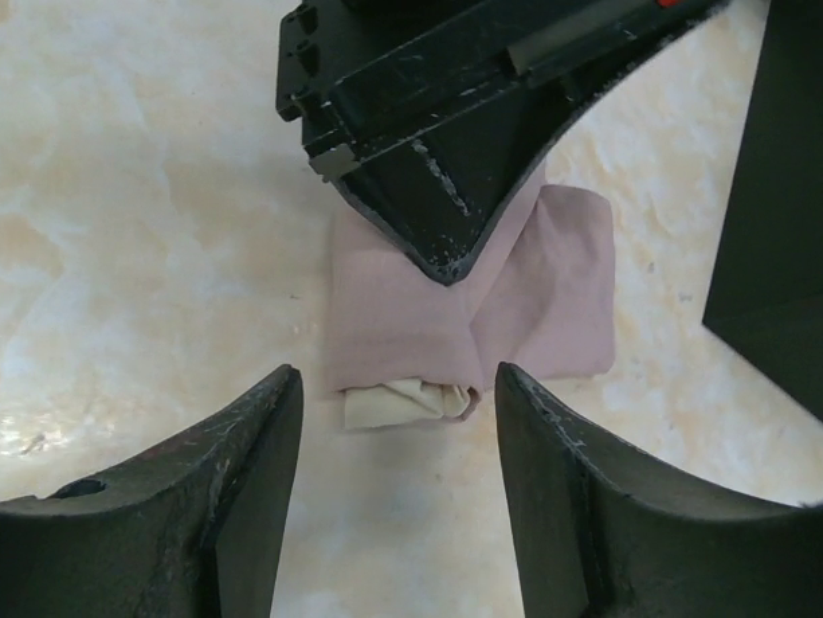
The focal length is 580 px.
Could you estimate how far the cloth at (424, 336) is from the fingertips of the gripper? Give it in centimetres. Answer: Approximately 3.9 cm.
